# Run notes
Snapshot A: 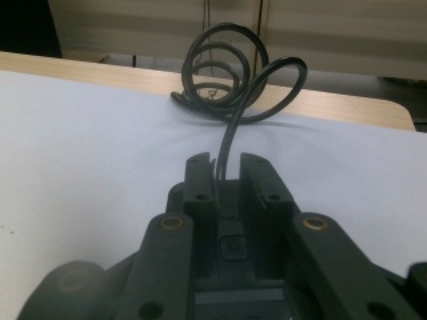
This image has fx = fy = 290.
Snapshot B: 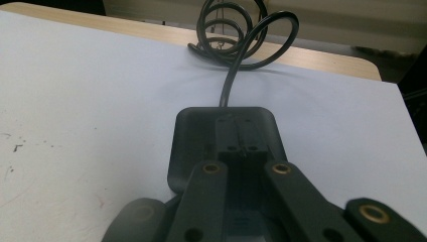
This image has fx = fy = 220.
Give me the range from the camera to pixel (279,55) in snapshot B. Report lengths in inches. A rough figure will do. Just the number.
10
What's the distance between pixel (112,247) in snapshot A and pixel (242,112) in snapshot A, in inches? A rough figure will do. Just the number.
5
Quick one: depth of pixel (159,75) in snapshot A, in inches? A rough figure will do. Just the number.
16
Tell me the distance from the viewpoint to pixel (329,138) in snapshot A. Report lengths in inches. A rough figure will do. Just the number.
11
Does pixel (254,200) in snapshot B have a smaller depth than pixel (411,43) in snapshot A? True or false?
true
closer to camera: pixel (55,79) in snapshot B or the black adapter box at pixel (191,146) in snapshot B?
black adapter box at pixel (191,146) in snapshot B
